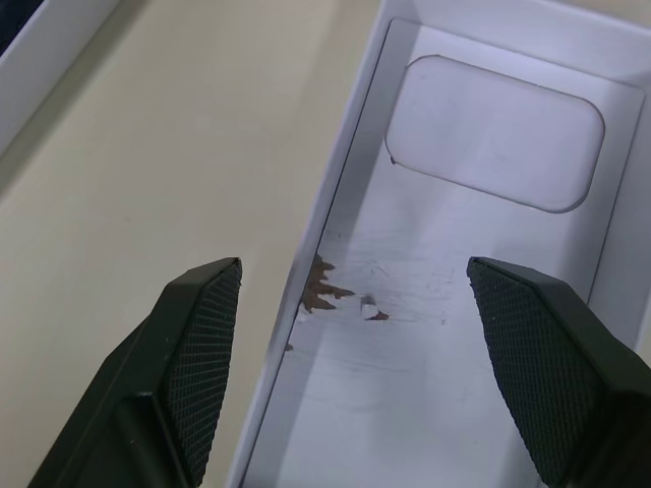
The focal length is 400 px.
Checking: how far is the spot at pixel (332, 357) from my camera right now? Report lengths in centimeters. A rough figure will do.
The spot at pixel (332, 357) has a depth from the camera of 14 cm.

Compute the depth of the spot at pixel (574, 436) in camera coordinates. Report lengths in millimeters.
The spot at pixel (574, 436) appears at a camera distance of 62 mm.

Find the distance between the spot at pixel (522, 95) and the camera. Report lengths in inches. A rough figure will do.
In camera coordinates, the spot at pixel (522, 95) has a depth of 6 in.

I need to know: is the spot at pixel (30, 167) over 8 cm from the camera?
yes

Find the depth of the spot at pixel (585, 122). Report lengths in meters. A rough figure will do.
The camera sees the spot at pixel (585, 122) at a depth of 0.15 m.

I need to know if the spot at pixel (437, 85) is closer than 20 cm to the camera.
yes

